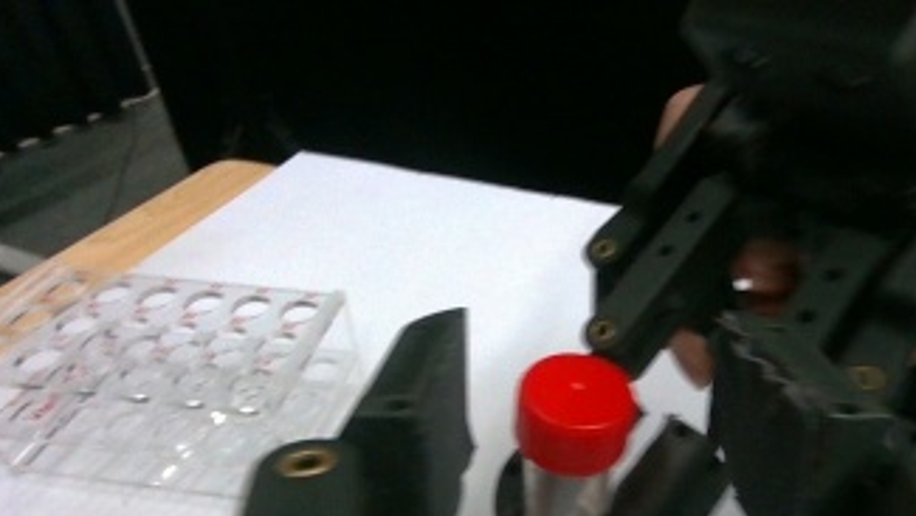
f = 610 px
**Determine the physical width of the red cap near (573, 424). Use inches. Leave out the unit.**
0.8

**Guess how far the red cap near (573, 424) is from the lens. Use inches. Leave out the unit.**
4.0

